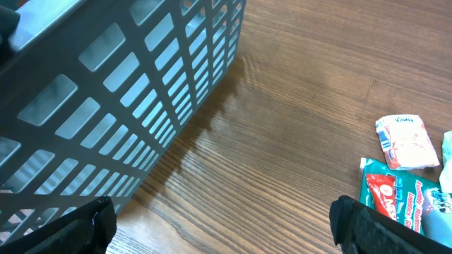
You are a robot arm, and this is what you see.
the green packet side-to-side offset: 25.1 centimetres right.
